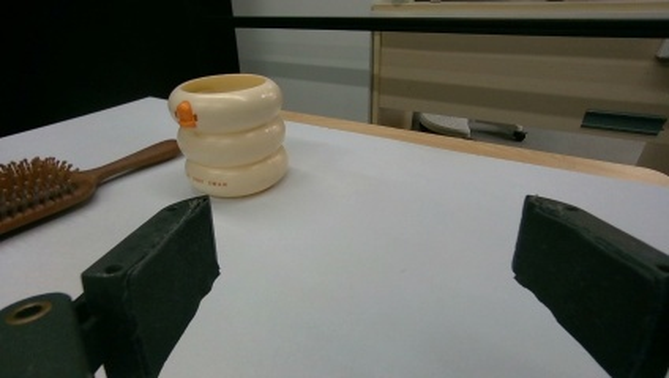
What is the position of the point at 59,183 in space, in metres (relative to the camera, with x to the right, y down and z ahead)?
(-0.249, -0.005, 0.309)

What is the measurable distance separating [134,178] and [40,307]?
0.36 metres

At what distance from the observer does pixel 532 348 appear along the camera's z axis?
18.5 centimetres

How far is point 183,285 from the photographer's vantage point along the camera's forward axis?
3.01 inches

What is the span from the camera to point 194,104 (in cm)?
28.0

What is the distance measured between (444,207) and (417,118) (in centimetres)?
186.1

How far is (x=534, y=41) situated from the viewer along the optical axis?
1.16 m

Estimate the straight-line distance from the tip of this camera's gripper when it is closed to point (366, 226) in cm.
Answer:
17.6

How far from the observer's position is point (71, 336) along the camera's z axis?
0.05 m

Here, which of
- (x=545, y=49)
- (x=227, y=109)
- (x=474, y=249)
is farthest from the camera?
(x=545, y=49)

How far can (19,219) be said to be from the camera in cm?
28.1

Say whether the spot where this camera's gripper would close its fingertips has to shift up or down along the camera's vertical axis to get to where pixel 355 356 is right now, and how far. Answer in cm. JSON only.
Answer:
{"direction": "down", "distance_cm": 8.4}

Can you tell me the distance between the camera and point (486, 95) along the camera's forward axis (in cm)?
132.6

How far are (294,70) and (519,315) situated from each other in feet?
5.37

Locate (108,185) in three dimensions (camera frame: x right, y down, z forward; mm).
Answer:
(-238, -4, 359)

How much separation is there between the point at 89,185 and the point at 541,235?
37.1 cm

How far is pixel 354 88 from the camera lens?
5.096 ft

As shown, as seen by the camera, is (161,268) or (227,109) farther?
(227,109)

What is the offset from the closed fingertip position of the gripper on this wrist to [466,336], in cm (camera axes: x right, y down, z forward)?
(6.6, 7.7, 8.0)

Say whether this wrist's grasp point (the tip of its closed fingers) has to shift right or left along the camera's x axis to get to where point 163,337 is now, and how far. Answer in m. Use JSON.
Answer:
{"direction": "left", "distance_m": 0.043}

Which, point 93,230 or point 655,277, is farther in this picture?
point 93,230

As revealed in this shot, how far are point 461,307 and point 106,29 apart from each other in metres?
1.19

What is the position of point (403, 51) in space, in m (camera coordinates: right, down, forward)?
(0.284, -0.563, 1.400)

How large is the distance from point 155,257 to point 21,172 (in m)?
0.35

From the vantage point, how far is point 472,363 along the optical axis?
179 millimetres

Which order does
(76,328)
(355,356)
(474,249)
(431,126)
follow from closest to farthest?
(76,328) → (355,356) → (474,249) → (431,126)

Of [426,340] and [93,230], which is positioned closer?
[426,340]
